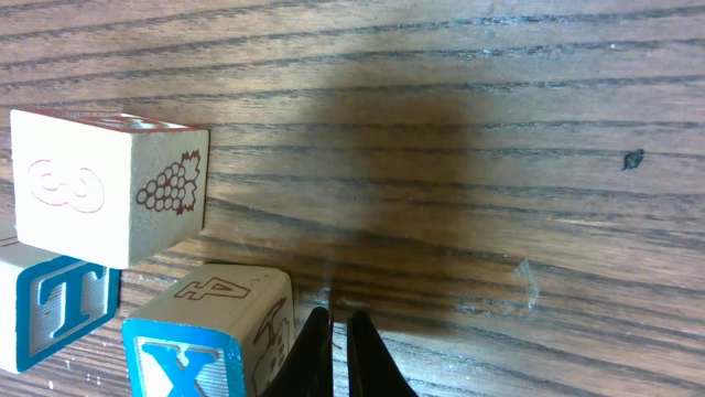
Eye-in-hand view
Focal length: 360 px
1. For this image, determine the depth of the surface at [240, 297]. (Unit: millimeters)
88 mm
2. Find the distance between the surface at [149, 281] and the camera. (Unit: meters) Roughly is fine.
0.11 m
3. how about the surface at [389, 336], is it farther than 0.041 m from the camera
yes
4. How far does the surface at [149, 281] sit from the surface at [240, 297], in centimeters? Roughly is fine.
5 cm
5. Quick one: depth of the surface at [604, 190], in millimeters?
83 mm
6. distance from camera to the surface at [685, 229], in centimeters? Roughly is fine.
8 cm
